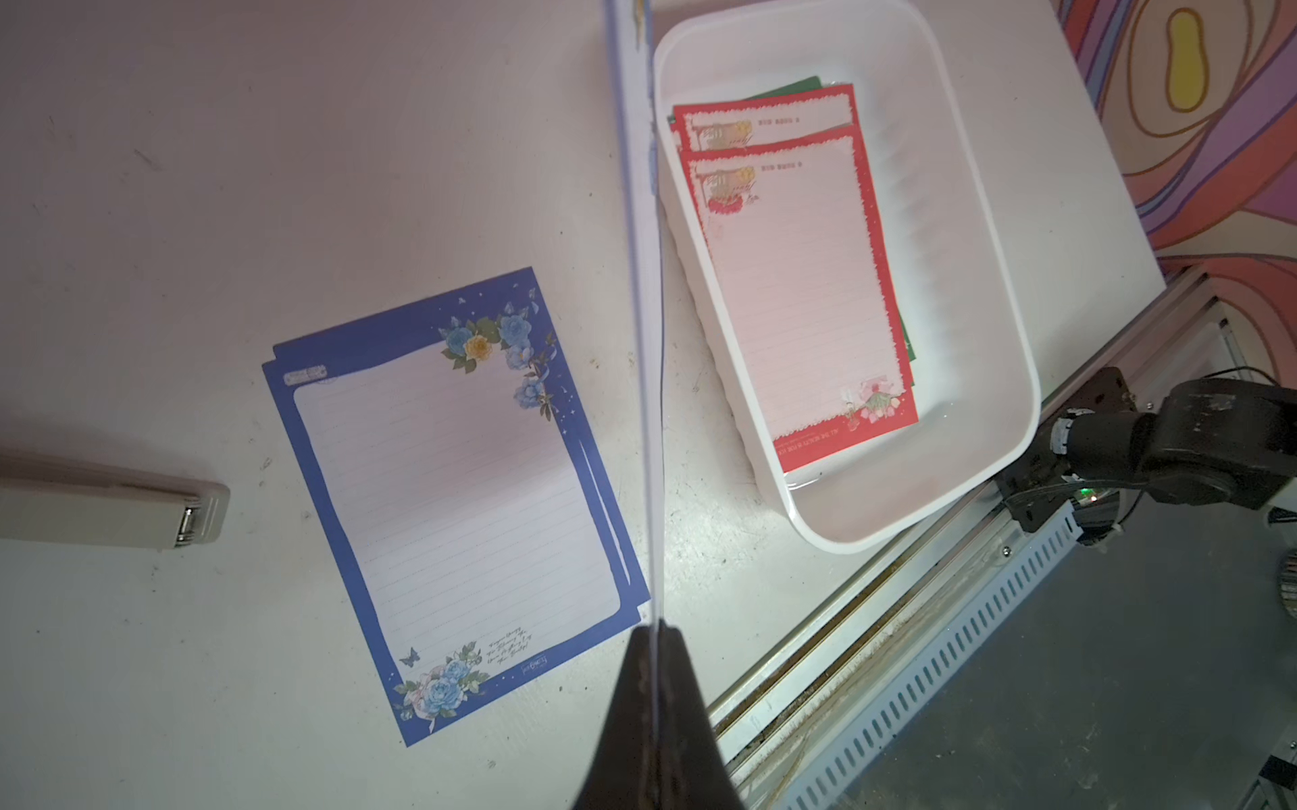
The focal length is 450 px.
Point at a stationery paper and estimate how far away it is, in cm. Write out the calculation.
Pixel: (429, 403)
Endpoints: (394, 310), (531, 679)
Span in the image = sqrt((531 - 394)**2 + (679 - 310)**2) = 394 px
Real span ~ 25.6 cm
Distance from the camera = focal length * real span / span in the image = 450 * 25.6 / 394 = 29.2 cm
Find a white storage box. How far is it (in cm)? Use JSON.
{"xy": [731, 55], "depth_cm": 33.7}
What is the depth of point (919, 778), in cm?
39.3
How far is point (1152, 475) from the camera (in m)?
0.363
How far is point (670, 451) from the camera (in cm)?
35.0
